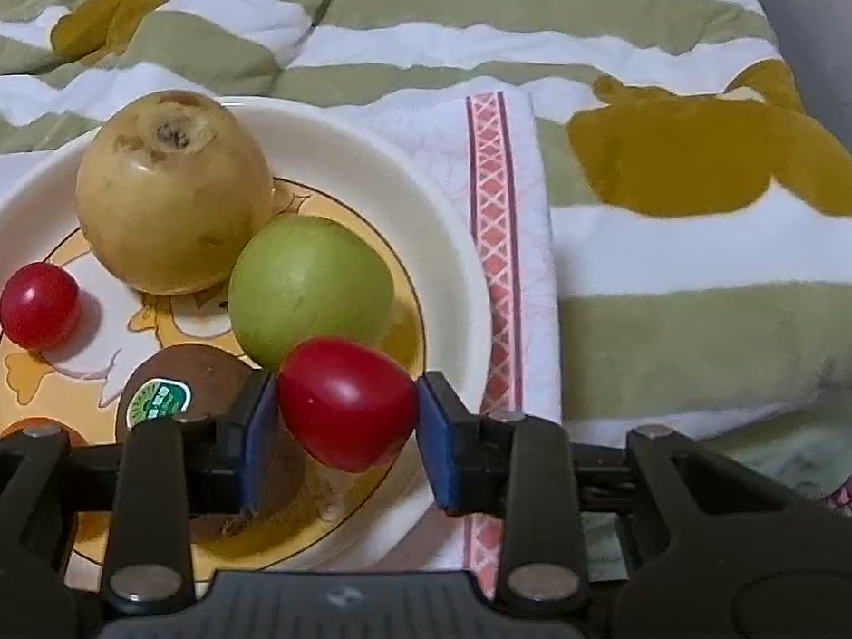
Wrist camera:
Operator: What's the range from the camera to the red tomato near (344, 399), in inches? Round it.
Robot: 5 in
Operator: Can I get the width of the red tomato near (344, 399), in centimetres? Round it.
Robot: 3 cm
